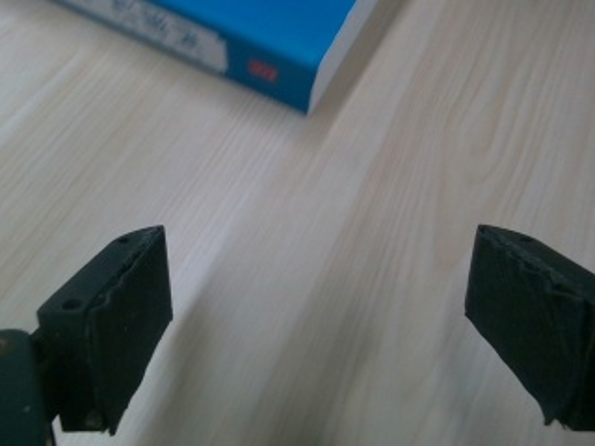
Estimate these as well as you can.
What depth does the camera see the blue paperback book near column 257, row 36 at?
Approx. 13.6 centimetres
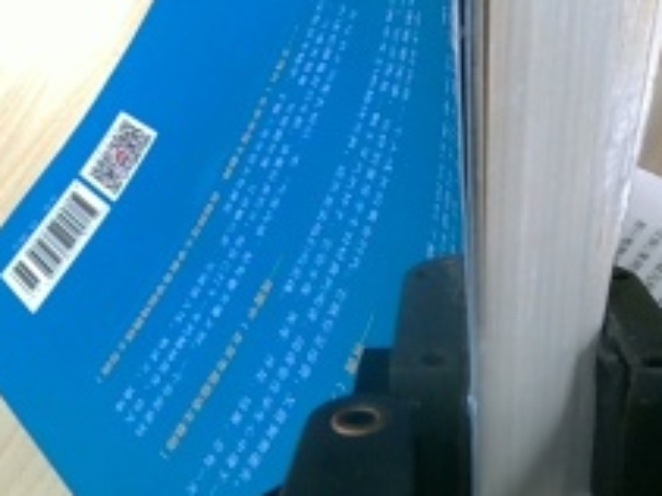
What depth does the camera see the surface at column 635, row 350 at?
Approx. 7.7 centimetres
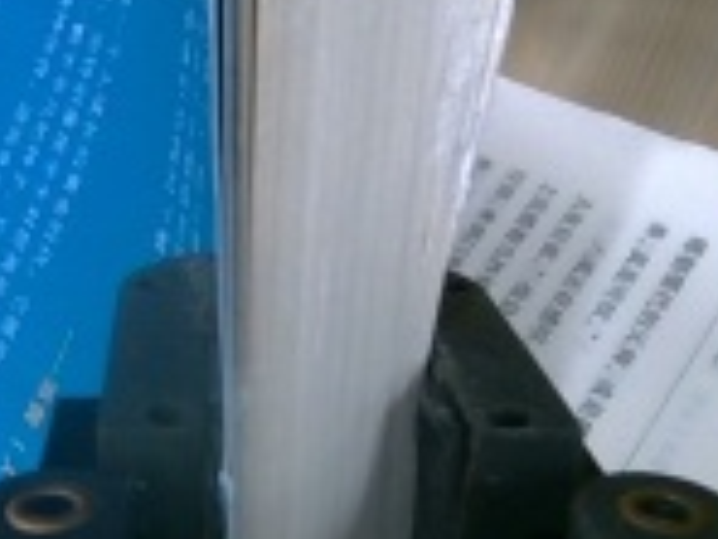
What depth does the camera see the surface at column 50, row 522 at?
Approx. 6.9 centimetres
